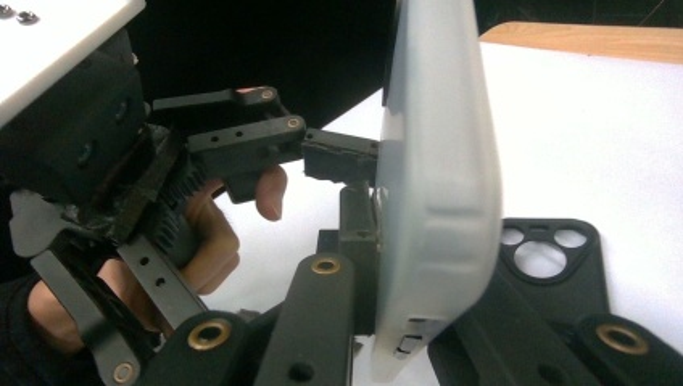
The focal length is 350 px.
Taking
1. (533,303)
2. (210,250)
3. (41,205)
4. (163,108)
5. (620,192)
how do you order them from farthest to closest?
(620,192) → (533,303) → (210,250) → (163,108) → (41,205)

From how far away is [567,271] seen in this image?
20.7 centimetres

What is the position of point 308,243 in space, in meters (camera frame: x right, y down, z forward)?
(-0.030, 0.048, 0.326)

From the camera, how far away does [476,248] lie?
47mm

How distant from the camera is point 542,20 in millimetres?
1269

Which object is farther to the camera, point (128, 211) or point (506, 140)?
point (506, 140)

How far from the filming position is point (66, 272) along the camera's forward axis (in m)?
0.113

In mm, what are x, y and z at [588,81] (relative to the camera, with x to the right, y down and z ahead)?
(242, -108, 339)

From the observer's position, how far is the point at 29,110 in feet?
0.347

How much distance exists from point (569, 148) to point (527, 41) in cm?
25.3

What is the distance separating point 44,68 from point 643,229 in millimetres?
304

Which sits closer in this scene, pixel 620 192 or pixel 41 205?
pixel 41 205

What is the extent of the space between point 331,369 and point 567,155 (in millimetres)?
307

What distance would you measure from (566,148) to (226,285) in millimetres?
323

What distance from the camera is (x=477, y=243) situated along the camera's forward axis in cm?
4.6

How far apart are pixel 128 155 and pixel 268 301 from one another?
0.628ft

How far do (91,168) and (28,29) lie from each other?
0.044 meters

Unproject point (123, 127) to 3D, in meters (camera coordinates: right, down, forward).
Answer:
(-0.084, -0.025, 0.134)

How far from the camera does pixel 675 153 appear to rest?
0.813ft

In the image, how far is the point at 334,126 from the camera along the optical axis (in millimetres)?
470

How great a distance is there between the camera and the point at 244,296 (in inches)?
12.26

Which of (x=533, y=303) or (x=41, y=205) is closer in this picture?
(x=41, y=205)

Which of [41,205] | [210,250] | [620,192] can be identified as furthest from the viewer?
[620,192]
